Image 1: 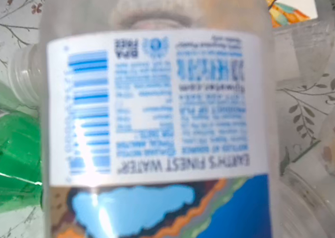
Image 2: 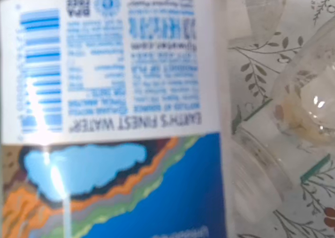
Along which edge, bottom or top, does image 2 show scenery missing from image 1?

bottom

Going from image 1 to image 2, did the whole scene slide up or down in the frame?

up

